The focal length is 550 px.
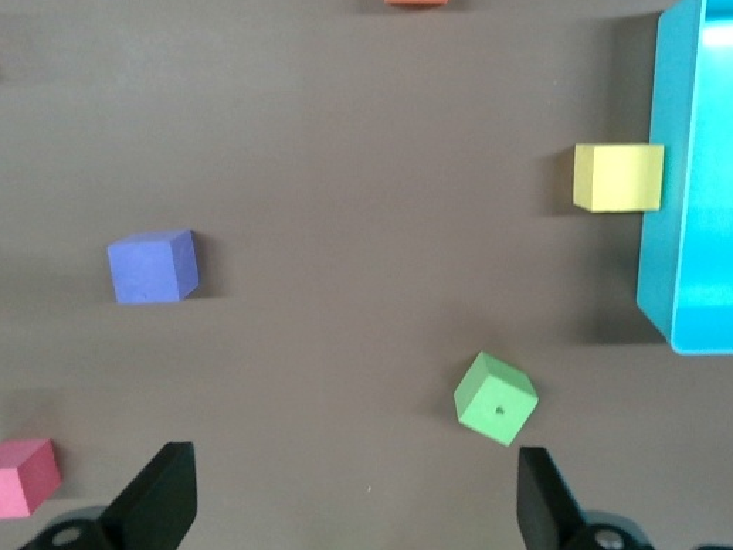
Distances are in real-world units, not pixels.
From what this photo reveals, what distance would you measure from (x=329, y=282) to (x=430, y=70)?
0.241m

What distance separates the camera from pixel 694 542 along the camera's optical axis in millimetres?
649

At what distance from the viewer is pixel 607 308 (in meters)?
0.580

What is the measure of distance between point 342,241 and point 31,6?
0.378m

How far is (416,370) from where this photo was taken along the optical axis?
0.613 metres

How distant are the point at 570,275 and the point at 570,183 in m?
0.098

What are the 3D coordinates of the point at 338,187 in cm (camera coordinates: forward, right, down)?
(56.5, -2.8, -9.0)

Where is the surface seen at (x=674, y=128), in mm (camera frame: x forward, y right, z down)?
(469, 275, -131)

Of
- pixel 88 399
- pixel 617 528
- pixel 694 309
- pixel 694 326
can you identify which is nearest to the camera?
pixel 617 528

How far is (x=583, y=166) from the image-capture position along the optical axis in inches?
20.42

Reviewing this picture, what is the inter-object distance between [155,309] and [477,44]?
0.438 meters

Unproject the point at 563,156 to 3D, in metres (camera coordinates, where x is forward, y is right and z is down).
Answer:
(0.541, 0.200, -0.120)

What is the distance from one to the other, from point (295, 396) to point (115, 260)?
24.0 centimetres

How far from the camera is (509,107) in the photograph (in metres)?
0.532

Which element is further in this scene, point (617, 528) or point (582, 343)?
point (582, 343)

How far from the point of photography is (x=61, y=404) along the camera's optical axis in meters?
0.653

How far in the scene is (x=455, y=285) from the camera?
58.4 centimetres

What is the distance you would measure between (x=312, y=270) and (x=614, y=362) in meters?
0.348

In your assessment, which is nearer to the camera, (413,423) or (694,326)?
(694,326)

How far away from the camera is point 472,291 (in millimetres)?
585

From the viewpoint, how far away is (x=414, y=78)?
20.94 inches

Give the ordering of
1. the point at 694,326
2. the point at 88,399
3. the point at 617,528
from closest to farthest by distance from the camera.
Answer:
the point at 617,528 → the point at 694,326 → the point at 88,399

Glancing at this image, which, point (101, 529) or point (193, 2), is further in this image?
point (193, 2)
